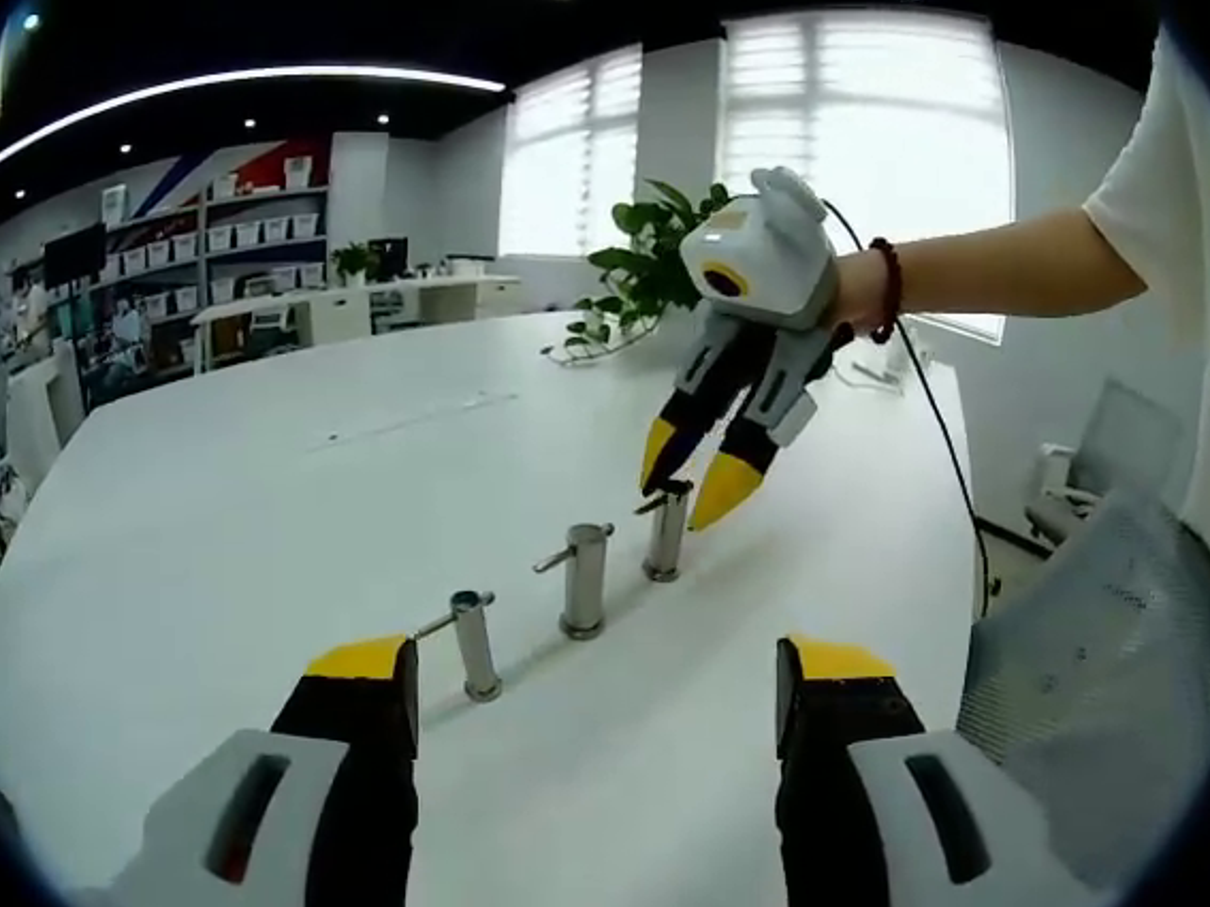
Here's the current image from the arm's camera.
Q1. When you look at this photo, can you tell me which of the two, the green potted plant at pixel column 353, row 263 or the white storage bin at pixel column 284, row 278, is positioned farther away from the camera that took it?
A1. It would be the white storage bin.

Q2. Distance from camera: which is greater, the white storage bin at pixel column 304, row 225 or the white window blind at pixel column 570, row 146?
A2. The white storage bin, by depth.

